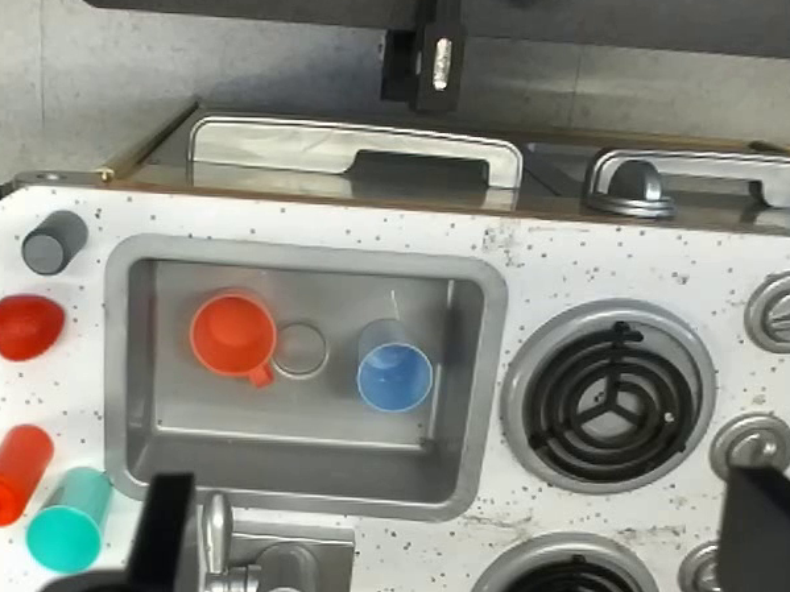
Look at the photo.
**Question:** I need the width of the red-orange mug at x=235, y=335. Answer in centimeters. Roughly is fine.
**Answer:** 6 cm

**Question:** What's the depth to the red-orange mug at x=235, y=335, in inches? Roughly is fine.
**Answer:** 26 in

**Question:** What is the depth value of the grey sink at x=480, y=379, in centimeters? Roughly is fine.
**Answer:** 63 cm

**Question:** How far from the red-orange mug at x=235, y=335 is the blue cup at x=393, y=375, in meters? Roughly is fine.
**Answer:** 0.11 m

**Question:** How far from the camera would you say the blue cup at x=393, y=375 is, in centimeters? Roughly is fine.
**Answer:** 63 cm

